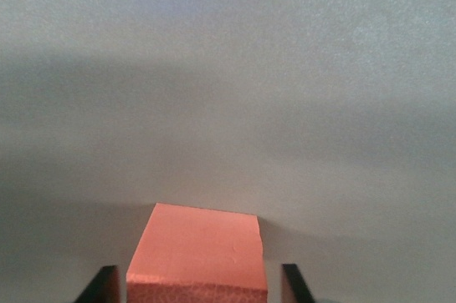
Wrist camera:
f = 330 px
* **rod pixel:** no rod visible
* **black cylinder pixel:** not in view
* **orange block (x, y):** (197, 275)
